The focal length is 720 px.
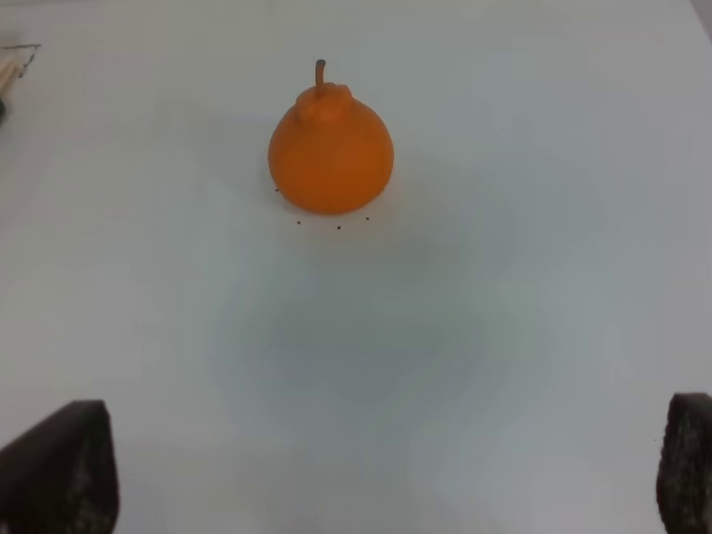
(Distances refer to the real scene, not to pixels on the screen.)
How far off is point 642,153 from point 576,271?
0.388ft

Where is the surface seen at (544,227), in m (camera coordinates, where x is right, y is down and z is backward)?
(0.118, -0.025, -0.452)

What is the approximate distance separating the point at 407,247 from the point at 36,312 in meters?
0.232

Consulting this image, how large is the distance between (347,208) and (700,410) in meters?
0.364

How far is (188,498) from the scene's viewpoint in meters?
0.356

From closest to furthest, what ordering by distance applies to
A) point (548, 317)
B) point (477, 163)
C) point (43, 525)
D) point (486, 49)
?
point (43, 525), point (548, 317), point (477, 163), point (486, 49)

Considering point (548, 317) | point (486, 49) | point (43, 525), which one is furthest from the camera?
point (486, 49)

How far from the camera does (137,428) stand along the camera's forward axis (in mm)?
385

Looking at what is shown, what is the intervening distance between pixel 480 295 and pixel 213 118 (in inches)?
10.40

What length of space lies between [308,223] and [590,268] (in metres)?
0.178

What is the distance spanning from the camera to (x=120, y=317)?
43.6 centimetres

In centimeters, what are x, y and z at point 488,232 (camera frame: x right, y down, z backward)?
(8.3, -2.2, -45.3)

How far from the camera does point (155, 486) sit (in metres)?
0.361

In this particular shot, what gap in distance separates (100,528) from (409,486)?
253mm

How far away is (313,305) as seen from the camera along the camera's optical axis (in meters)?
0.428

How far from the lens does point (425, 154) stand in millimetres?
508

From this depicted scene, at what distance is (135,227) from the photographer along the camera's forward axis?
0.486 m

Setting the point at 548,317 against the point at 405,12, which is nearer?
the point at 548,317

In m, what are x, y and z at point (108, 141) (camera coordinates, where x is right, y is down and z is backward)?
(-0.189, -0.095, -0.552)

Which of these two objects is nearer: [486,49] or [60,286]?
[60,286]

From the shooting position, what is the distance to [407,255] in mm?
448

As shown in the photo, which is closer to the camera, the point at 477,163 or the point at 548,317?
the point at 548,317

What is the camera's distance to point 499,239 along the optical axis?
1.472 ft
